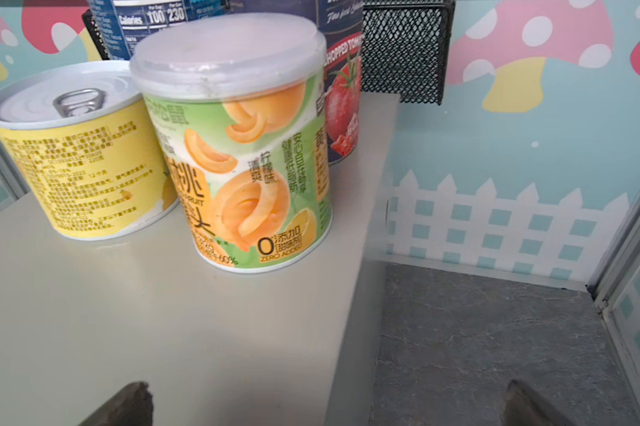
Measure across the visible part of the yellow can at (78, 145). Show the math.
True size ≈ 9.2 cm
Endpoints: (48, 71), (116, 236)
Size in pixels = sqrt((116 - 48)^2 + (236 - 71)^2) = 178 px
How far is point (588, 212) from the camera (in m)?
0.540
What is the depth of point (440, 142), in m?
0.539
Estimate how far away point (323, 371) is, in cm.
12.8
